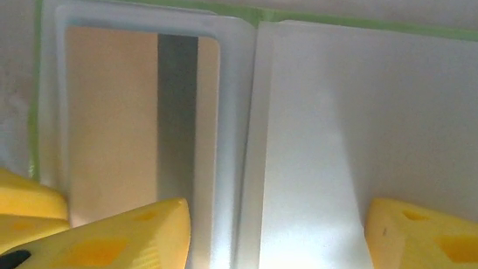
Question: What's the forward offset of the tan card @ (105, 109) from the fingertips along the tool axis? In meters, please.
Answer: About 0.021 m along the axis.

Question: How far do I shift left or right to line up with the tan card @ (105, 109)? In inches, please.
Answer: From here, 2.1 in left.

